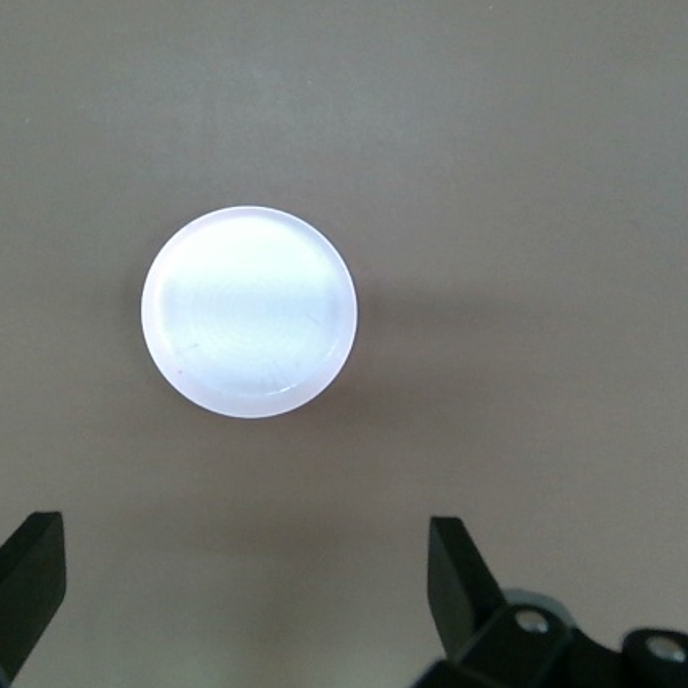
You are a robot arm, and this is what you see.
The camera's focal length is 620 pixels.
Q1. Could you tell me the width of the pink plate?
A1. The pink plate is roughly 18.6 centimetres across.

